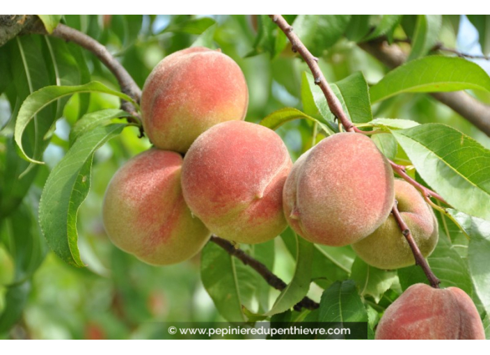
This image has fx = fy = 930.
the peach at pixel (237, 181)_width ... 0.070 meters.
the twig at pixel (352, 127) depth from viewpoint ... 0.530 meters.
